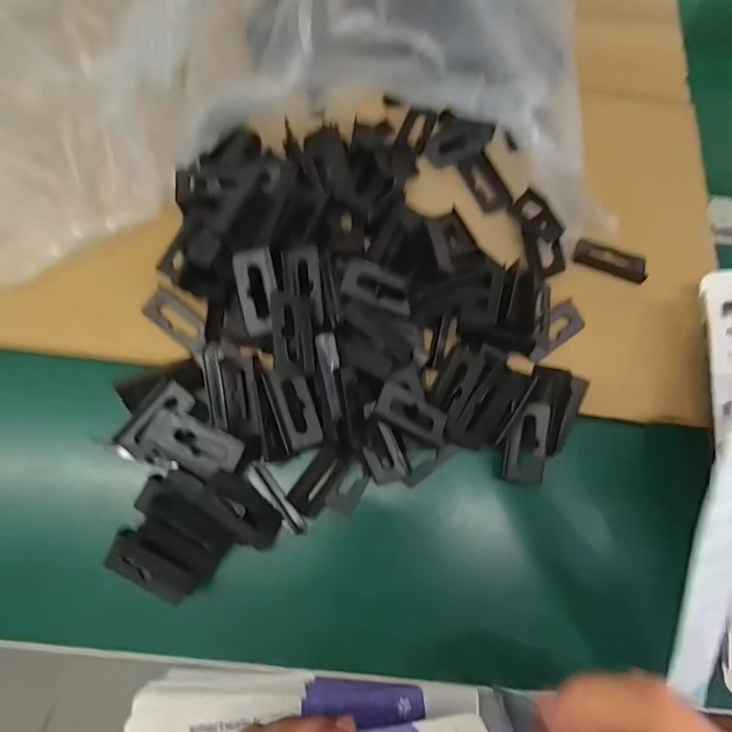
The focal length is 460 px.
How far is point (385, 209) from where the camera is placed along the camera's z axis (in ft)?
0.979

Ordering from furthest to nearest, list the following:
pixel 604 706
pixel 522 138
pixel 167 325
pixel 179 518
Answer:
pixel 167 325, pixel 179 518, pixel 522 138, pixel 604 706

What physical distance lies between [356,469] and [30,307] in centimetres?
23.1

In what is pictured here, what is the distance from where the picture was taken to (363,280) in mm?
268

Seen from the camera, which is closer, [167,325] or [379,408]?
[379,408]

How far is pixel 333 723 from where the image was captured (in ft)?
0.870

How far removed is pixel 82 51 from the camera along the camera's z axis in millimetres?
323

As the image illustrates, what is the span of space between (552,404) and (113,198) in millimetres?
308

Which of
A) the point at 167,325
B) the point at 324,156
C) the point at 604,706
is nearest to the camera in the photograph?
the point at 604,706

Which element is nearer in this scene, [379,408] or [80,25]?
[379,408]

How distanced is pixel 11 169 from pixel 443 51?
284 millimetres

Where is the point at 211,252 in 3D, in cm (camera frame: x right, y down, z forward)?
(-8.9, -6.6, 26.4)

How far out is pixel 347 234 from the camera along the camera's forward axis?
305 millimetres

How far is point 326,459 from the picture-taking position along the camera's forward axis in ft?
0.887

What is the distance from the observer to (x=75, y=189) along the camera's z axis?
0.983 ft

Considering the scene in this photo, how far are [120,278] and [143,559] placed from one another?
0.182 meters

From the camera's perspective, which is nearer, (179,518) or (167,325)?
(179,518)

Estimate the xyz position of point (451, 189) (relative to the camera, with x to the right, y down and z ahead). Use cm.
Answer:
(6.2, -12.8, 33.1)

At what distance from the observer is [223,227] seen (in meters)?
0.266

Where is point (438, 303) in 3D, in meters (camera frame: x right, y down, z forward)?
(0.044, -0.039, 0.281)

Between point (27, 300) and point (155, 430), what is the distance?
125mm

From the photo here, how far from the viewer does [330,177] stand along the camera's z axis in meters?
0.310

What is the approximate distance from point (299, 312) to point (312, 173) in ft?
0.393
